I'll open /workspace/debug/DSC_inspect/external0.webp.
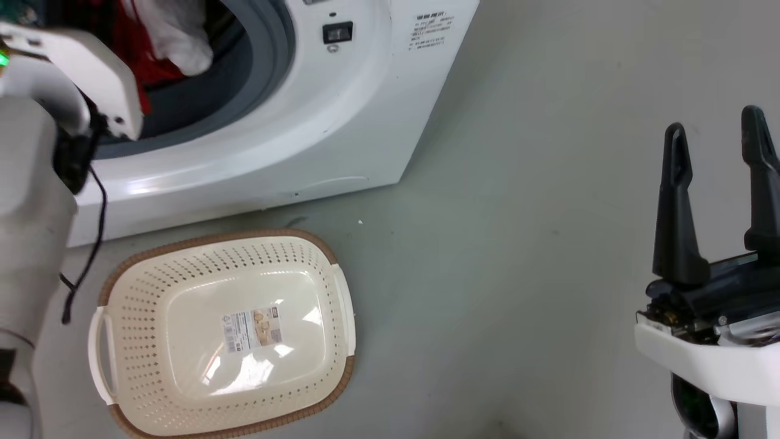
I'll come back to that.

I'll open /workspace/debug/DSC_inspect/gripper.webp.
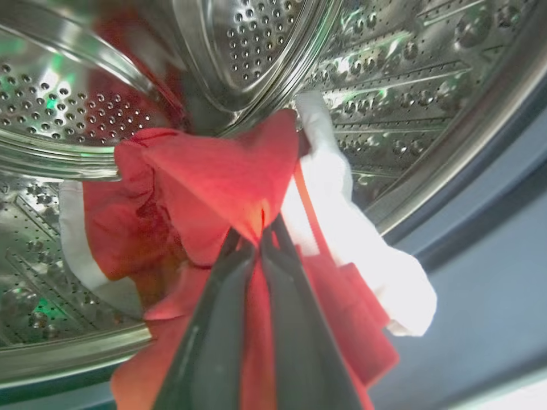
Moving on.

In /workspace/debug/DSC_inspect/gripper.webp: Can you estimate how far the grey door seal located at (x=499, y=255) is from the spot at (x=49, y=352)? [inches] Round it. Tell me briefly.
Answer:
Close to 10 inches.
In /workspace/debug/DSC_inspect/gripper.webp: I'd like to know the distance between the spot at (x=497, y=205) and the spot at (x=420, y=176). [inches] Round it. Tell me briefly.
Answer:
I get 2 inches.
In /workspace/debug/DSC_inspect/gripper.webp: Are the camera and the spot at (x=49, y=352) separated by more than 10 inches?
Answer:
No.
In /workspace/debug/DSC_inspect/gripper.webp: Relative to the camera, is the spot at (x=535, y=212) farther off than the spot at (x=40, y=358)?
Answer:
No.
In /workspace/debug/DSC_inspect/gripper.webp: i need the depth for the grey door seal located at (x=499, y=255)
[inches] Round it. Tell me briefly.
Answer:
Around 5 inches.
